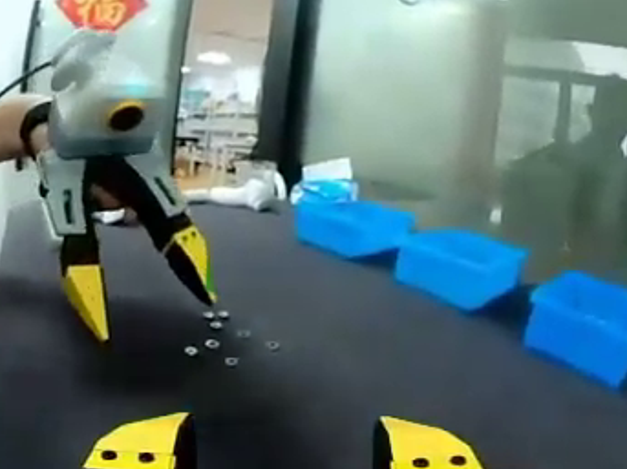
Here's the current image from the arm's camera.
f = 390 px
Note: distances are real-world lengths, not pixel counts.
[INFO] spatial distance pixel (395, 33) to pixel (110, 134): 28.4 inches.
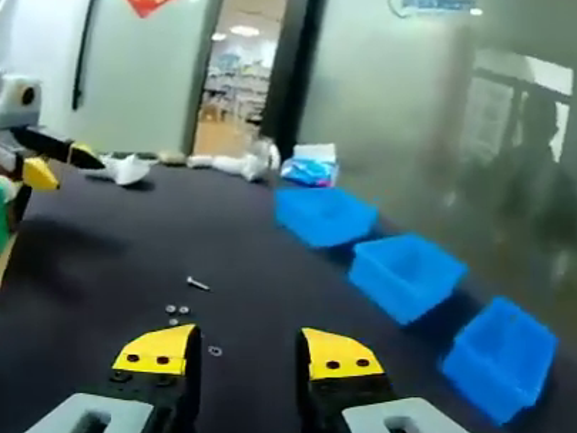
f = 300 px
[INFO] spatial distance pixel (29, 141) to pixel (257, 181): 19.9 inches.
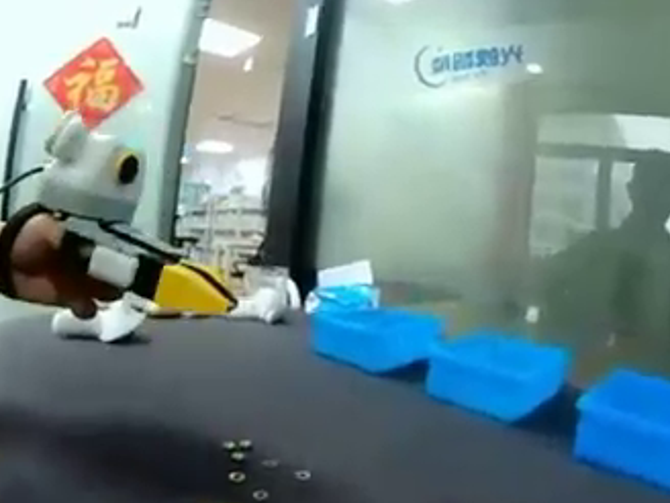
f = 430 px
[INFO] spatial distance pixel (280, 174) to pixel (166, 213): 36.6 inches.
